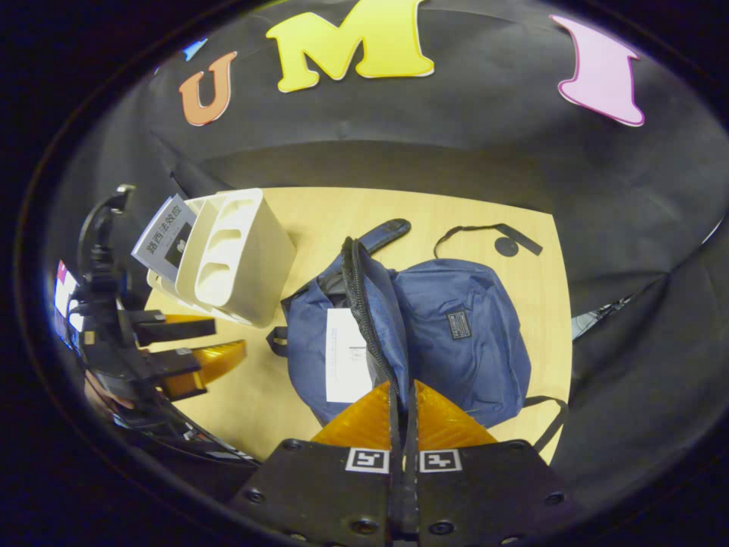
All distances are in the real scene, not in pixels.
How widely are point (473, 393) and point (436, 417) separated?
0.955 ft

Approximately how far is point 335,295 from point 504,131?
1.581 ft

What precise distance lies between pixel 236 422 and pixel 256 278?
0.365 m

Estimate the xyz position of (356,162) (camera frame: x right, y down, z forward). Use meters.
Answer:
(-0.029, -0.323, 0.586)

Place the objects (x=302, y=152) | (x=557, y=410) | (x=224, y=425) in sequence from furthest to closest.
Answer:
(x=302, y=152) > (x=224, y=425) > (x=557, y=410)

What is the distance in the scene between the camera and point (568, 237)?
501 mm

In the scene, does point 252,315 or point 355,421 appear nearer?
point 355,421

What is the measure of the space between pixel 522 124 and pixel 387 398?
1.701 feet

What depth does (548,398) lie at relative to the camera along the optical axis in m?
0.301

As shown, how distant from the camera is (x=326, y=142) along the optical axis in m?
0.540

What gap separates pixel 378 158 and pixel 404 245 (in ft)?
0.829

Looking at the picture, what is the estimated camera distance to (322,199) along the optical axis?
2.300ft

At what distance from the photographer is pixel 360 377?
34.8cm

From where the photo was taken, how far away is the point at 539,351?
358 mm

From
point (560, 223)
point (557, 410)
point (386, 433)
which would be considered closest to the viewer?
point (386, 433)

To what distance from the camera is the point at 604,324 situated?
2.073 feet

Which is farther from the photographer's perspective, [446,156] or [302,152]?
[302,152]

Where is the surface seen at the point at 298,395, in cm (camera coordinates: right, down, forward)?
(-13.7, 25.8, 41.7)

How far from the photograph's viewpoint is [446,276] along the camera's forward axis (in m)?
0.417

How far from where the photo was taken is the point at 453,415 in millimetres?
91

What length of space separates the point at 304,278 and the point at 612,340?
3.351ft

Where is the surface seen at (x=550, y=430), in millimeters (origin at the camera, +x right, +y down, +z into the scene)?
(322, 315, 266)

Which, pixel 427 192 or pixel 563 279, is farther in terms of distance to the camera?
pixel 427 192
